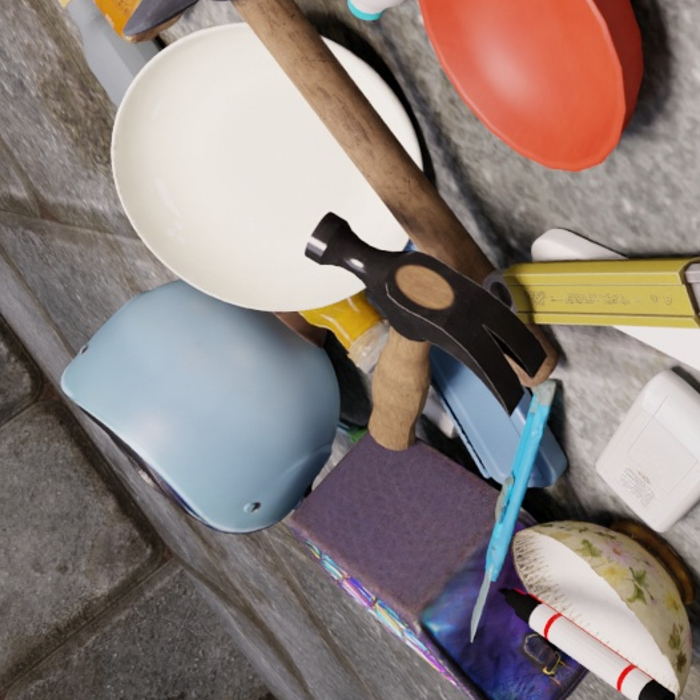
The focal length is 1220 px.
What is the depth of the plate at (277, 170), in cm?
72.1
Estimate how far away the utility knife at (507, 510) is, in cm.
79.0
